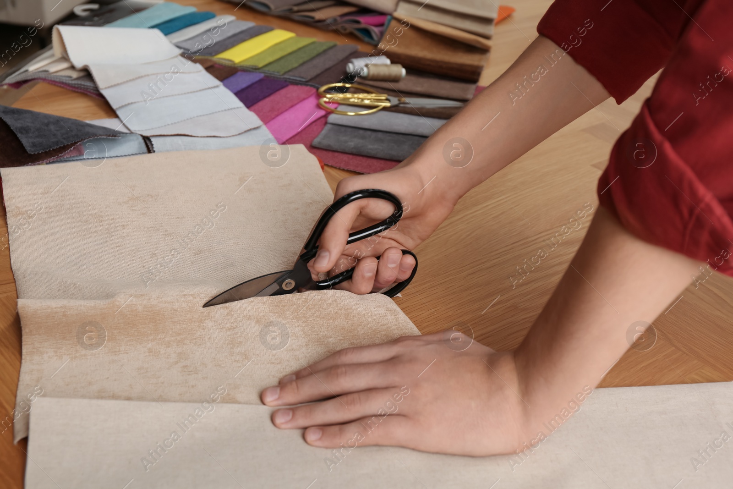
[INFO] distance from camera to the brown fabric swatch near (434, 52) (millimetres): 1106
